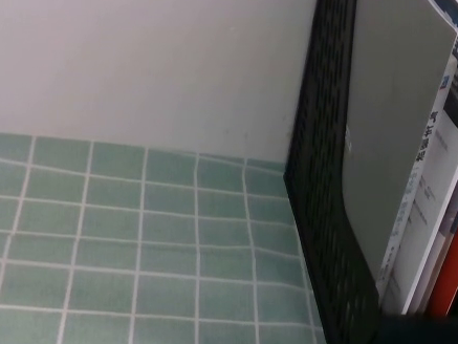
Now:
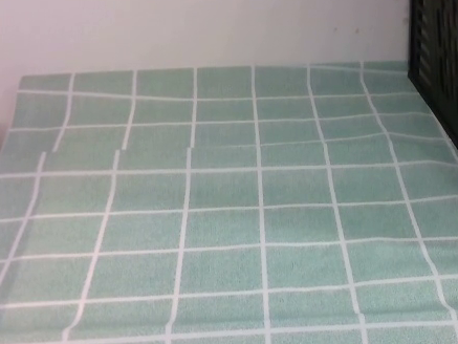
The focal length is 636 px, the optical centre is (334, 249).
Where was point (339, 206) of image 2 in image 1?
[199, 321]
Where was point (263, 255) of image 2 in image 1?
out of view
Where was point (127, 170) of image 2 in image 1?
[16, 259]
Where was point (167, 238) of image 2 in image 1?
[45, 341]
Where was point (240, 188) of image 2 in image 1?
[117, 290]
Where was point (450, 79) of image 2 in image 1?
[311, 212]
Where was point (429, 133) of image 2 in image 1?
[288, 249]
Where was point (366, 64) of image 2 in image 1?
[249, 161]
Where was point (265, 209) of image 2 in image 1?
[136, 317]
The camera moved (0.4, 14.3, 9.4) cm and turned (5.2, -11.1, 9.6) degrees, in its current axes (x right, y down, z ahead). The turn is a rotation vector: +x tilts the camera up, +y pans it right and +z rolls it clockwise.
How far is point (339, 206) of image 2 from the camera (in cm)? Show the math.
Match in image 1: (199, 321)
Lens distortion: small
With the camera's turn undone = (199, 321) rotated by (-5.2, 11.1, -9.6) degrees = (341, 389)
Disparity in y = 389 - 206 = 183 px
Pixels from centre = 389 - 249 = 140 px
Depth = (focal length · move down - pixels from centre · move ahead) / disparity = (636 · 14.3 - 140 · 9.4) / 183 = (9094.8 - 1316) / 183 = 7778.8 / 183 = 42.5 cm
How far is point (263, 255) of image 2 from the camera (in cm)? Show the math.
Match in image 1: out of view, so can't triangulate
Depth ≈ 38.2 cm
